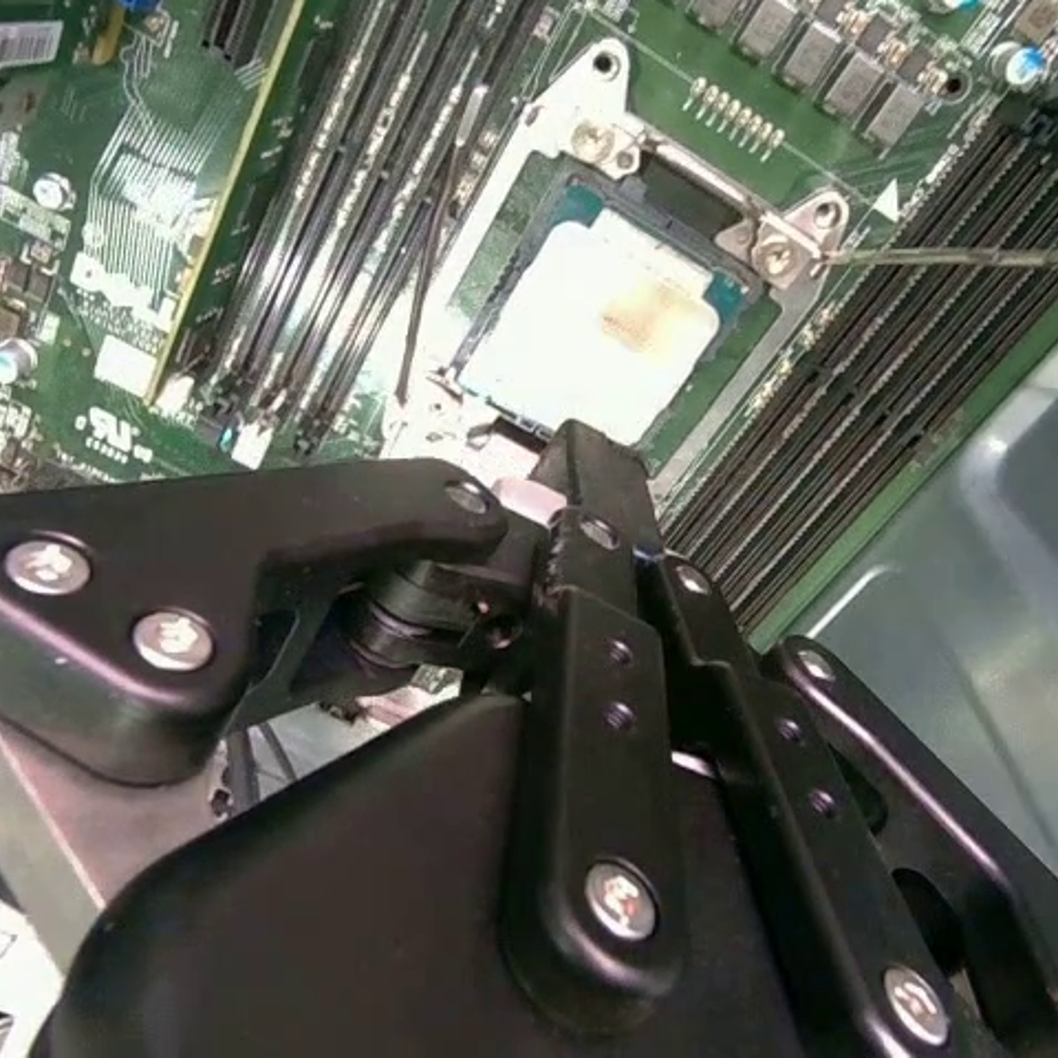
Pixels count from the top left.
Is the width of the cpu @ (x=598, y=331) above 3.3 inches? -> no
